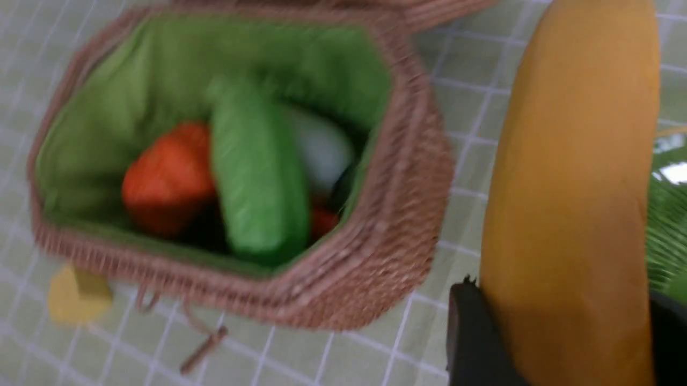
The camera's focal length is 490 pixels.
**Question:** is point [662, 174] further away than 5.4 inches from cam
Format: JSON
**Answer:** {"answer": true}

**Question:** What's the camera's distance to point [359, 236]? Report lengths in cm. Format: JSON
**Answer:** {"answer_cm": 25.1}

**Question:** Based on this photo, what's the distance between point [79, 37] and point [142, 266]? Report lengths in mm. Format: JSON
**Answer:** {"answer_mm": 493}

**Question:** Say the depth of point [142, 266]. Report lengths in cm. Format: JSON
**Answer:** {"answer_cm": 28.7}

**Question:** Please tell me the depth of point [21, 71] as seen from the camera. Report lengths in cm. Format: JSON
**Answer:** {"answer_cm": 67.6}

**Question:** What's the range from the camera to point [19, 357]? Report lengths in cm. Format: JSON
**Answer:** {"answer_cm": 52.8}

